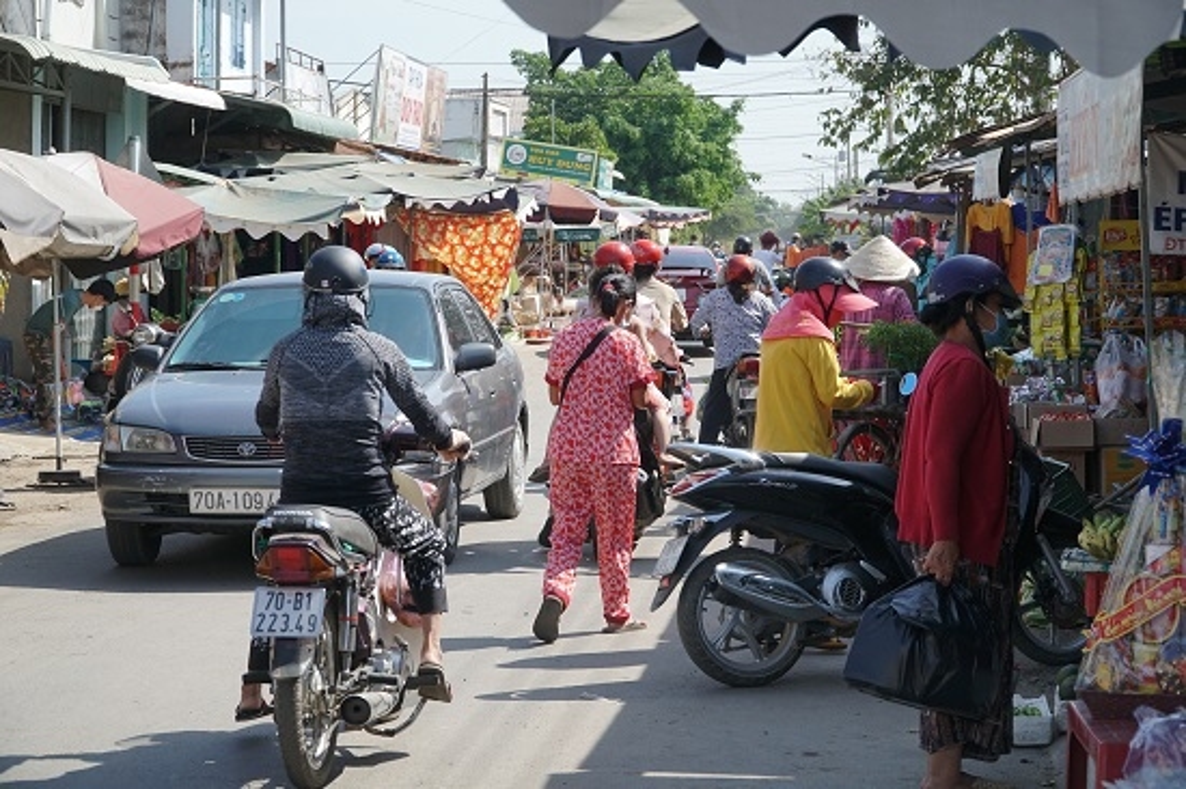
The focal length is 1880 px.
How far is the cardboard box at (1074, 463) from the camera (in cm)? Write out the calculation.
Edge pixels: (1038, 448), (1086, 486)
Actual span ≈ 33.4 cm
Span in pixels = √((1086 − 1038)² + (486 − 448)²) = 61 px
Depth = focal length × actual span ÷ span in pixels = 1880 × 33.4 ÷ 61 = 1029.4 cm
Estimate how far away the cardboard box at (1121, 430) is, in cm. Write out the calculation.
Edge pixels: (1094, 430), (1148, 429)
Actual span ≈ 29.5 cm
Span in pixels = √((1148 − 1094)² + (430 − 429)²) = 54 px
Depth = focal length × actual span ÷ span in pixels = 1880 × 29.5 ÷ 54 = 1027.0 cm
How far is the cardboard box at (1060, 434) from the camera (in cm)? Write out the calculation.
Edge pixels: (1034, 436), (1095, 435)
Actual span ≈ 32.9 cm
Span in pixels = √((1095 − 1034)² + (436 − 435)²) = 61 px
Depth = focal length × actual span ÷ span in pixels = 1880 × 32.9 ÷ 61 = 1014.0 cm
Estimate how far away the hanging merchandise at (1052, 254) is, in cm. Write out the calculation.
Edge pixels: (1053, 224), (1053, 283)
Actual span ≈ 36.9 cm
Span in pixels = 283 − 224 = 59 px
Depth = focal length × actual span ÷ span in pixels = 1880 × 36.9 ÷ 59 = 1175.8 cm
